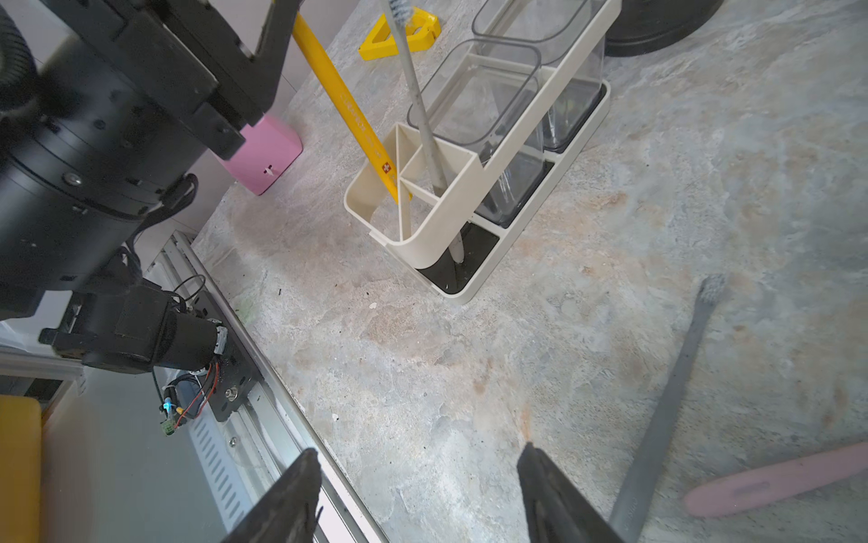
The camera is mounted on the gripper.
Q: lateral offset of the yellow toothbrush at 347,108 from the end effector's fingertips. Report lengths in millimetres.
Left 49 millimetres.

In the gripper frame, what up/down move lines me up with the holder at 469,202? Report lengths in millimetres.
Up 45 millimetres.

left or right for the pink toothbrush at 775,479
Right.

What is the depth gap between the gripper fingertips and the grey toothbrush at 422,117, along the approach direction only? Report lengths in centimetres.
15.7 centimetres.

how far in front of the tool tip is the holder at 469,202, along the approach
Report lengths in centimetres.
14.2 centimetres.

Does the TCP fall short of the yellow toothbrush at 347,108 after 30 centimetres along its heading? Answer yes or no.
No.

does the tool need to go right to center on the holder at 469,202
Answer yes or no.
Yes.

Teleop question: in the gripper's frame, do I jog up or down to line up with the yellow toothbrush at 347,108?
Up.

